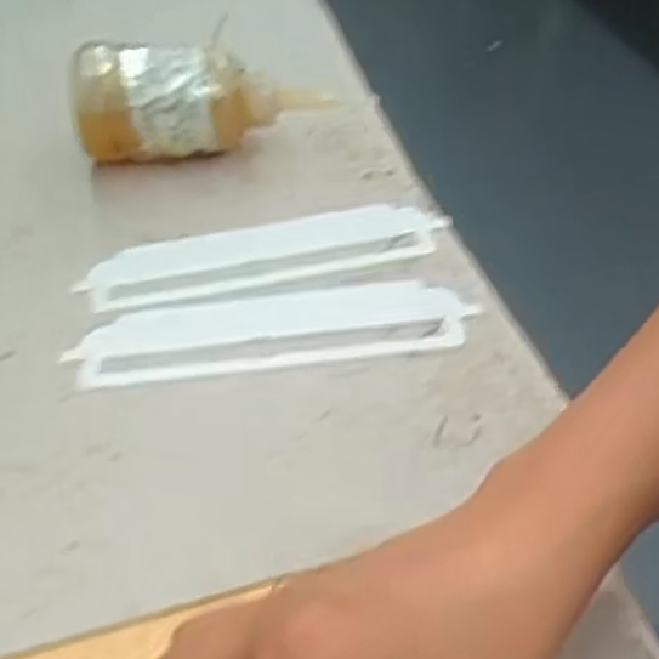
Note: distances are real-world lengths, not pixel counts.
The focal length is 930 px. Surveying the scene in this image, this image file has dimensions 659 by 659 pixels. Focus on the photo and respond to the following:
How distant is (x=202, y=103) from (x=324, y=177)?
0.079 meters

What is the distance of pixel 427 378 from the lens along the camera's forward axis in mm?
405

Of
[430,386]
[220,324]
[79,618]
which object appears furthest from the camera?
[220,324]

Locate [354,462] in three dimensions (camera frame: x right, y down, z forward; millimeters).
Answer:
(10, 54, 373)

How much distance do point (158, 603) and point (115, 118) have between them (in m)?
0.294

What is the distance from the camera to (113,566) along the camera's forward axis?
34.2 centimetres

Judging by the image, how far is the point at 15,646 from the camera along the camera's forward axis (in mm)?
320

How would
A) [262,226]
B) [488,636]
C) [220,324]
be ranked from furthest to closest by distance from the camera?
[262,226] → [220,324] → [488,636]

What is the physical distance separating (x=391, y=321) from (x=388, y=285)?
0.027m

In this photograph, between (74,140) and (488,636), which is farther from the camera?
(74,140)

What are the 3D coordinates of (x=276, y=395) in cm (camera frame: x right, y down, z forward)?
(-2.3, 2.9, 40.4)

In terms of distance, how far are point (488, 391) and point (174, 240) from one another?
194mm

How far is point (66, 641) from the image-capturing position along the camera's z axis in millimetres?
321

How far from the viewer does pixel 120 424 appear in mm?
399

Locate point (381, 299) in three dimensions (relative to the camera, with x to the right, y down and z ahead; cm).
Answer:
(2.5, -1.4, 44.7)

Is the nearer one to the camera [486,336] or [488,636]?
[488,636]

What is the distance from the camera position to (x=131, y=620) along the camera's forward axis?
325 millimetres

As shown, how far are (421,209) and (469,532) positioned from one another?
0.254m

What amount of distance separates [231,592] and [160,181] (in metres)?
0.284

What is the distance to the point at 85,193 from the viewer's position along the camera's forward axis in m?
0.535

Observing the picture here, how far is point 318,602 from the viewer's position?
0.837 feet

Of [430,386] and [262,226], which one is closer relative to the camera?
[430,386]

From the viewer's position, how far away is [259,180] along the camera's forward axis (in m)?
0.534
